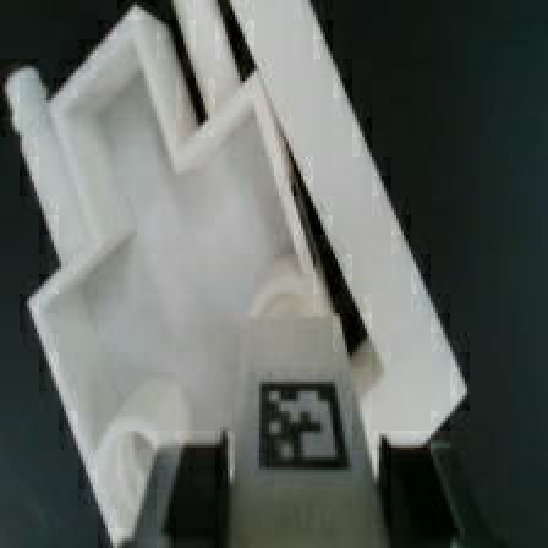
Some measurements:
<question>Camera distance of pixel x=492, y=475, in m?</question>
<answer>Around 0.167 metres.</answer>
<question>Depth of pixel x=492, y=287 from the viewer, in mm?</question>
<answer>It's roughly 158 millimetres from the lens.</answer>
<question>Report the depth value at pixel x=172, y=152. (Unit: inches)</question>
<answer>I'd say 5.4 inches.</answer>
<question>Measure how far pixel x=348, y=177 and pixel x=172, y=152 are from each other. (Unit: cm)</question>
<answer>Somewhere around 6.2 centimetres.</answer>
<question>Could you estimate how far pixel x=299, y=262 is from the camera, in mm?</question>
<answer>About 151 millimetres from the camera.</answer>
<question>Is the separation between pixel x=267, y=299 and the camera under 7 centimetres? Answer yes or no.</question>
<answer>no</answer>
